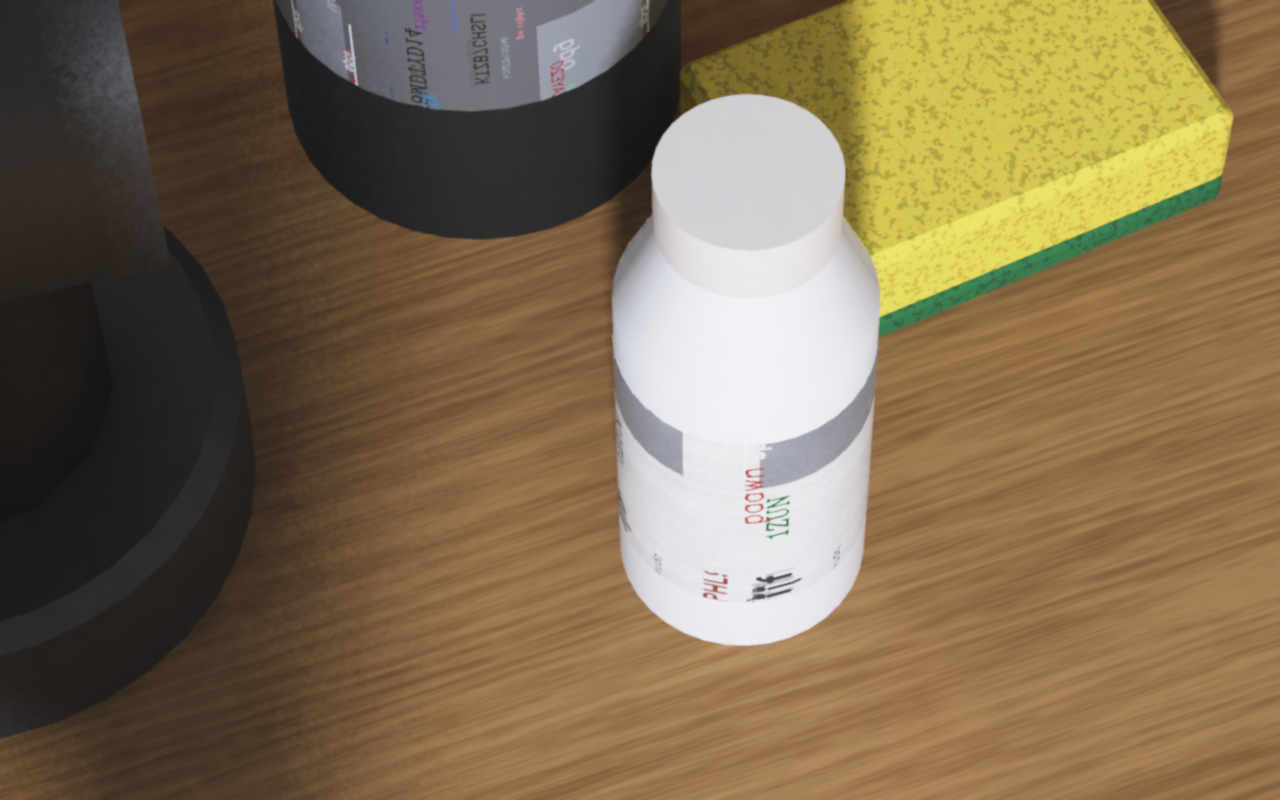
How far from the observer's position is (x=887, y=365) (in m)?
0.73

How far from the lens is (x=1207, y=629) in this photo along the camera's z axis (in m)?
0.70

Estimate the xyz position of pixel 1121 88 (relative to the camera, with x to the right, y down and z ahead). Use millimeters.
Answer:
(88, -57, 732)

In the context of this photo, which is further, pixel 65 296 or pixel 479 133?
pixel 479 133

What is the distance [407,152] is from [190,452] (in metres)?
0.08

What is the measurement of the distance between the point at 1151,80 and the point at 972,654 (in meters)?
0.12

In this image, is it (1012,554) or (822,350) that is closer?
(822,350)

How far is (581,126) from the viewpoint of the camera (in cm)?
72.6

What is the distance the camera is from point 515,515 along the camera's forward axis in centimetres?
71.4

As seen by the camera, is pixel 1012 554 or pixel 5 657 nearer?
pixel 5 657

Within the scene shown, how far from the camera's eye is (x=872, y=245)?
0.71 meters

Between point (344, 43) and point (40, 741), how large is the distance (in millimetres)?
134

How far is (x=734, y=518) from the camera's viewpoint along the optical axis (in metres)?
0.66

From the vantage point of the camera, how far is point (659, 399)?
0.64m

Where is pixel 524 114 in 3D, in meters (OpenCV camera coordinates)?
(-0.021, -0.051, 0.716)

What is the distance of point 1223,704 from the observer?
0.69 meters

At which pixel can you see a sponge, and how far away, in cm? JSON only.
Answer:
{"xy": [989, 131], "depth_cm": 72.7}

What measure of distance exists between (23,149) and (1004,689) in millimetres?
209
